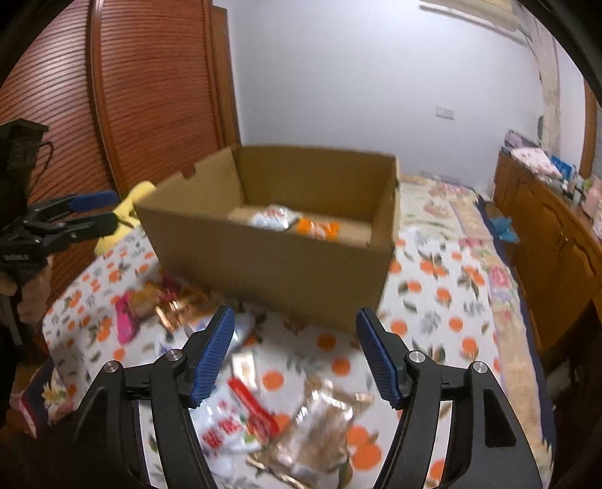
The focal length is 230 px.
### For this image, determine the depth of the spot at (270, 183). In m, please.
approximately 0.419 m

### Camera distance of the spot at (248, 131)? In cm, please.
approximately 213.1 cm

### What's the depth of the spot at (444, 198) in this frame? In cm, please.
approximately 102.3 cm

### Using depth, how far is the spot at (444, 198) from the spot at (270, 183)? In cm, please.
approximately 104.1 cm

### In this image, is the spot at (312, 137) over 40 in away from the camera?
yes

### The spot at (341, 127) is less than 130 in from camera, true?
yes

